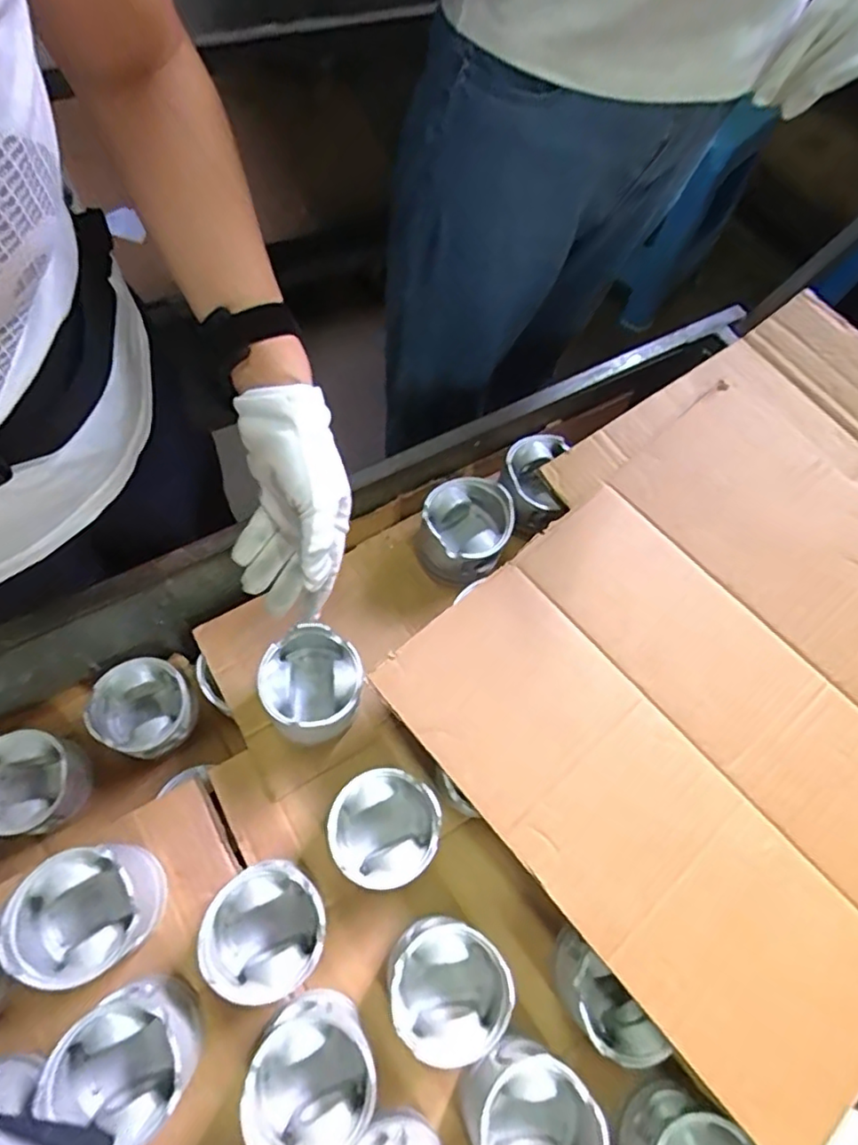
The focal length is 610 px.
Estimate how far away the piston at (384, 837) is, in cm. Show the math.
Endpoints: (383, 767), (383, 892)
Actual size ≈ 11.1 cm
Size in the image = 892 − 767 = 125 px
Depth = focal length × actual size / size in the image = 610 × 11.1 / 125 = 54.2 cm
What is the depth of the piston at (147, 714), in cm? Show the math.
Endpoints: (84, 709), (198, 708)
Actual size ≈ 11.9 cm
Size in the image = √((198 − 84)² + (709 − 708)²) = 114 px
Depth = focal length × actual size / size in the image = 610 × 11.9 / 114 = 63.7 cm
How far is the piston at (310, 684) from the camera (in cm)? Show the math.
Endpoints: (310, 622), (310, 746)
Actual size ≈ 11.7 cm
Size in the image = 746 − 622 = 124 px
Depth = focal length × actual size / size in the image = 610 × 11.7 / 124 = 57.6 cm
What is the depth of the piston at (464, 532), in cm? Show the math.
Endpoints: (463, 477), (463, 587)
Actual size ≈ 11.9 cm
Size in the image = 587 − 477 = 110 px
Depth = focal length × actual size / size in the image = 610 × 11.9 / 110 = 66.0 cm
